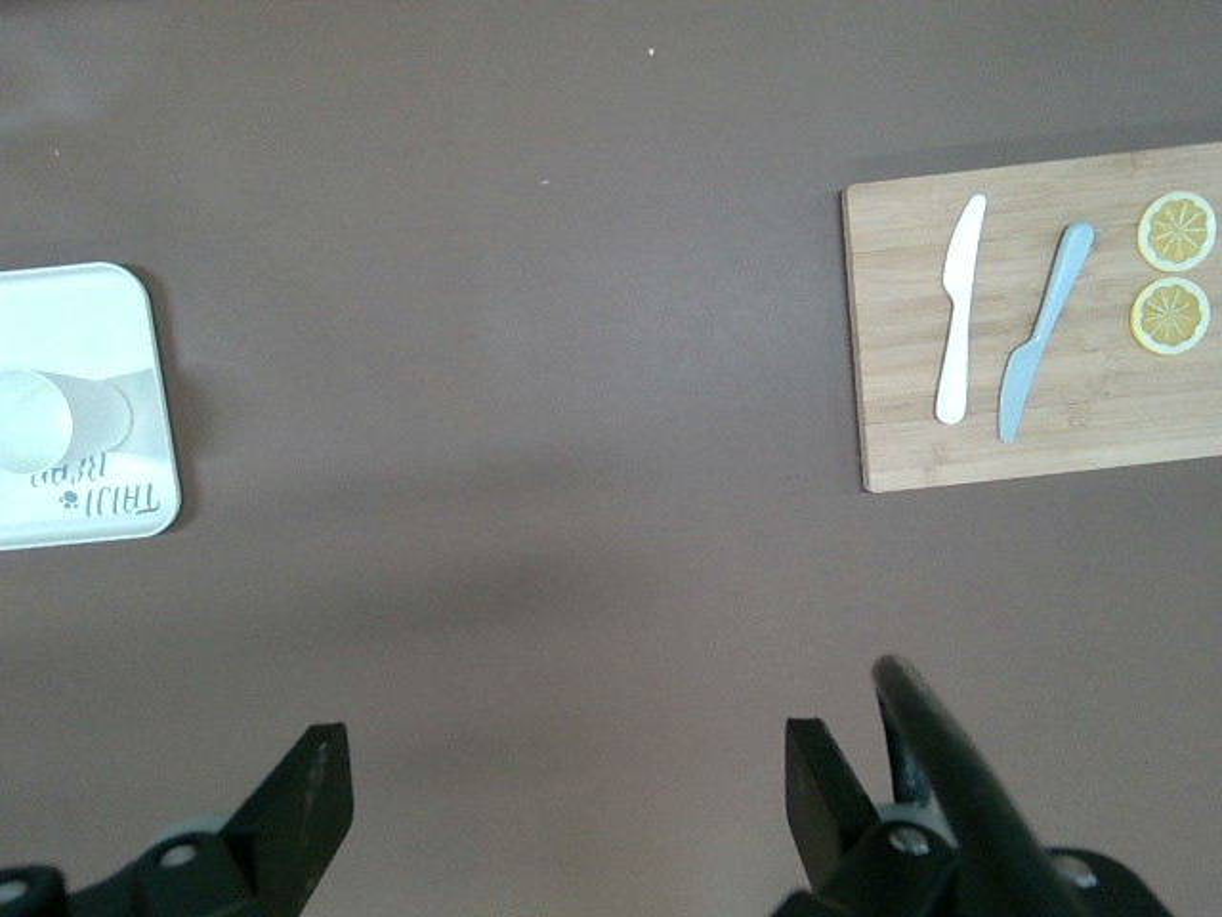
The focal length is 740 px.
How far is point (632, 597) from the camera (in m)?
0.606
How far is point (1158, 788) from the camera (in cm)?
61.8
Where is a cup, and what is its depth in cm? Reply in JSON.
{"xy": [60, 417], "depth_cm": 52.8}
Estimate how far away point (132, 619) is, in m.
0.614
